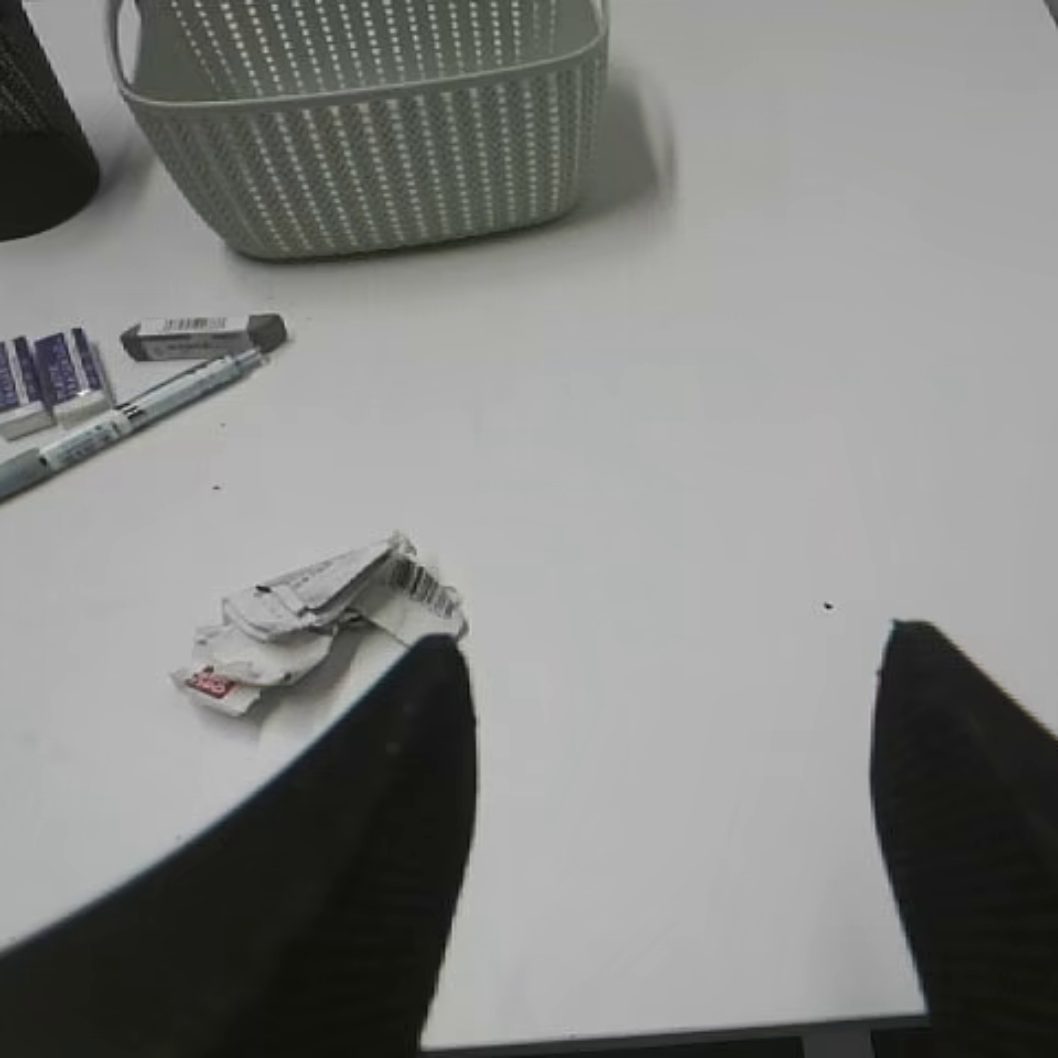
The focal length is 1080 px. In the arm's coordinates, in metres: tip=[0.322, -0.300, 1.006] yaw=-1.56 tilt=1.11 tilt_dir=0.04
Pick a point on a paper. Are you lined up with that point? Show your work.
Paper: at (309, 624)
Where the gripper would land if it went straight down: below the image
Offset right in the image ≈ -0.129 m
Offset up in the image ≈ 0.135 m
Image right, in the arm's axes = (cos(yaw), sin(yaw)) = (cos(-1.56), sin(-1.56)) = (0.011, -1.000)
Image up, in the arm's axes = (-sin(yaw), cos(yaw)) = (1.000, 0.011)
Move = offset right × image right + offset up × image up = -0.129 × (0.011, -1.000) + 0.135 × (1.000, 0.011) = (0.134, 0.130) m
Goal = tip + move = (0.322, -0.300) + (0.134, 0.130) = (0.456, -0.170) m
Distance to move = √(0.134² + 0.130²) = 0.187 m
Lined up (within 0.02 m)? 0.187 ≥ 0.02, so no
